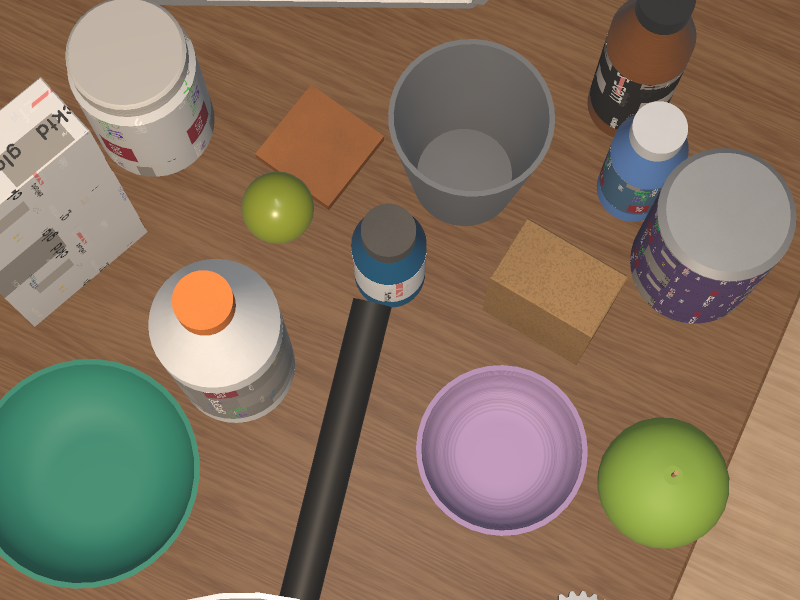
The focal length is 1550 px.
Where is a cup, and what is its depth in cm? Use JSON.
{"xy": [470, 127], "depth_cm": 94.2}
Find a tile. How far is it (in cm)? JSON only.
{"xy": [320, 146], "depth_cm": 93.8}
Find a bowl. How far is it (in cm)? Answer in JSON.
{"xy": [92, 473], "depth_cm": 89.5}
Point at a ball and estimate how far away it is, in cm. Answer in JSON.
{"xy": [277, 207], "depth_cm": 89.3}
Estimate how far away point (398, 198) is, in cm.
93.9
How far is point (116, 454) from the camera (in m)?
0.898
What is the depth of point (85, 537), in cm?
88.7
